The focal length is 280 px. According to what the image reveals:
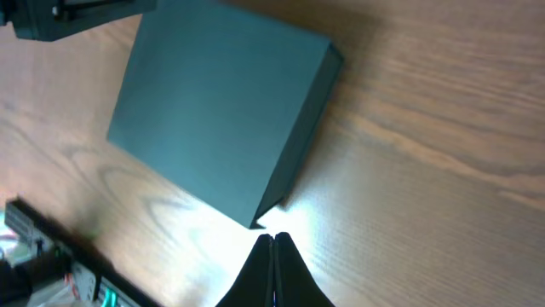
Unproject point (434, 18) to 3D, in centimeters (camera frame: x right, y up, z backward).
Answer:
(15.6, 12.7, -25.9)

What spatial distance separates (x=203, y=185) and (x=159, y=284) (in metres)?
0.286

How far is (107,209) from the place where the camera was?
0.486 meters

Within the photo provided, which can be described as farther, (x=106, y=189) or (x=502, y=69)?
(x=106, y=189)

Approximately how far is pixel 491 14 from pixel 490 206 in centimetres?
17.6

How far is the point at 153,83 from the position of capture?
0.290 meters

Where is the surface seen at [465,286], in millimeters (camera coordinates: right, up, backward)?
(200, -138, -280)

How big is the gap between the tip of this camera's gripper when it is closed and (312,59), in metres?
0.174

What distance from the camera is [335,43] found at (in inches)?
11.73

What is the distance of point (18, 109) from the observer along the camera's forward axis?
553mm

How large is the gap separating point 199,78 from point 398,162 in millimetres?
220

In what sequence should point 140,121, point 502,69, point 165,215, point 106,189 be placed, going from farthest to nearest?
point 106,189, point 165,215, point 140,121, point 502,69

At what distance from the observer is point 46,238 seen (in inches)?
20.92

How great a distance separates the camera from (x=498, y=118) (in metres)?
0.250

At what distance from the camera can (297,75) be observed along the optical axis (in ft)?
0.757

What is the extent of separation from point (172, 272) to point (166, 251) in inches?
1.37

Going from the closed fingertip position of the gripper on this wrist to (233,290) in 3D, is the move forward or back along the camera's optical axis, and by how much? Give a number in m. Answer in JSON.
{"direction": "back", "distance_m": 0.034}

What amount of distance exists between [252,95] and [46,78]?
479 mm

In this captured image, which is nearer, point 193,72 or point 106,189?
point 193,72

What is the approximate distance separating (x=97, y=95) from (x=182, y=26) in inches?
10.86

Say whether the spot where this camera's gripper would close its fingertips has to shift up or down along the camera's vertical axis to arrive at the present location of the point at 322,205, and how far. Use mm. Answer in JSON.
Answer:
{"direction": "down", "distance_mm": 29}

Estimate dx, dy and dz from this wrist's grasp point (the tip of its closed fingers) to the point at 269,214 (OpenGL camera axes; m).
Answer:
(0.000, -0.046, -0.266)

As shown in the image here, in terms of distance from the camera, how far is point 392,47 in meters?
0.277

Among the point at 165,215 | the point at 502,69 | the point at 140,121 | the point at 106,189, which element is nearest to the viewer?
the point at 502,69

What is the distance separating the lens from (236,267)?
392mm

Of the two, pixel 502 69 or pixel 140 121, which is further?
pixel 140 121

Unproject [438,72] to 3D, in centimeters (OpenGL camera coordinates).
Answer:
(16.2, 7.6, -26.4)
